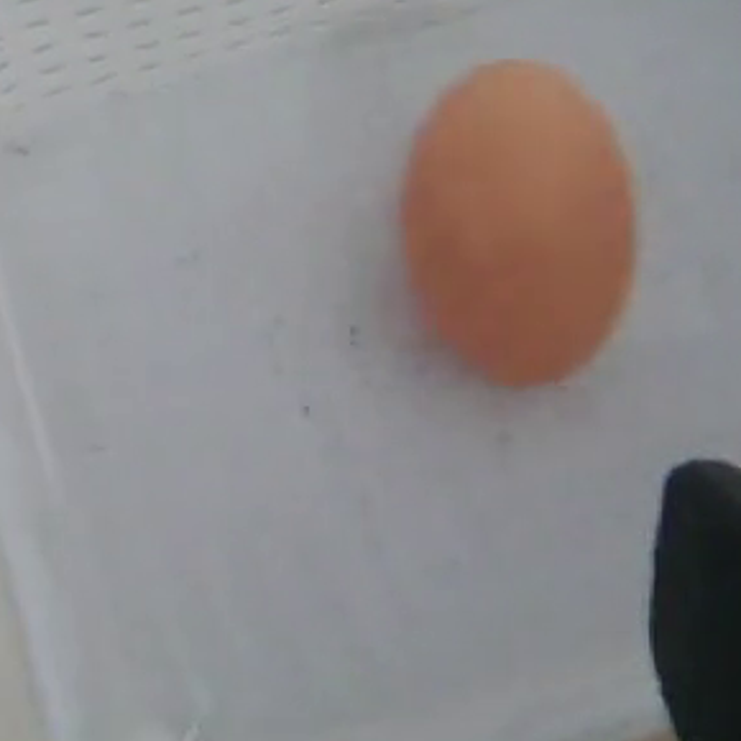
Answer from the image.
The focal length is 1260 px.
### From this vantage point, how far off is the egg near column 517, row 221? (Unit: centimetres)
21.8

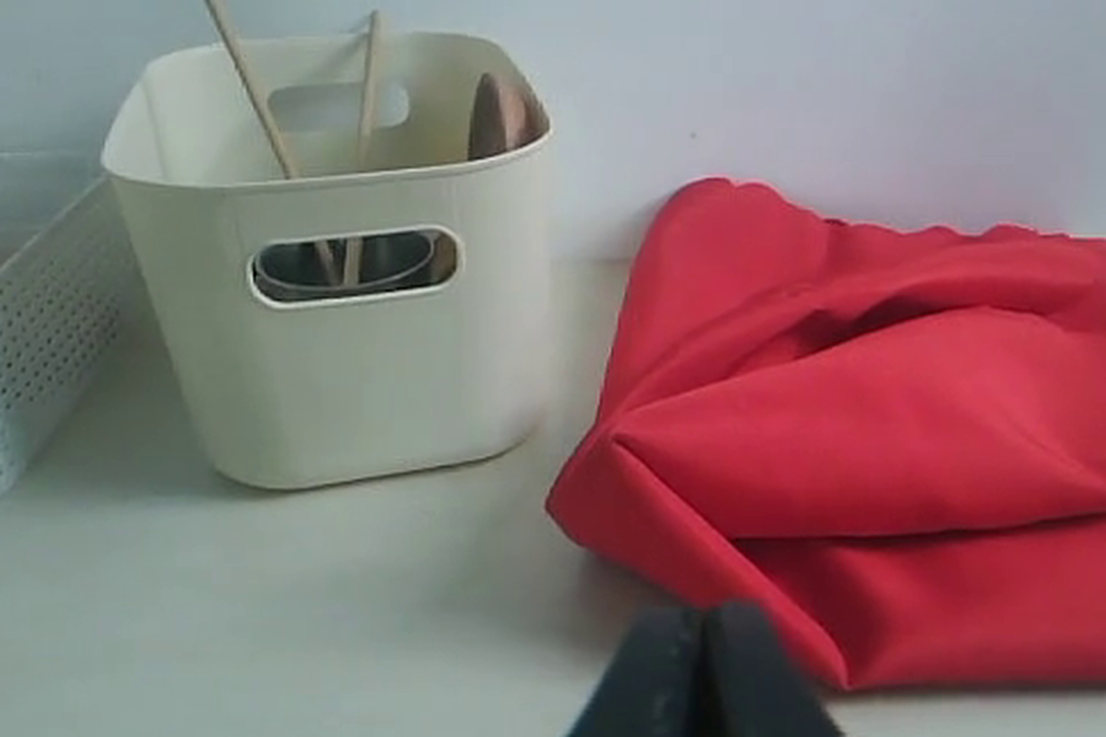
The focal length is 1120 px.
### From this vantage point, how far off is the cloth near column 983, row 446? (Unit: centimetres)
44.0

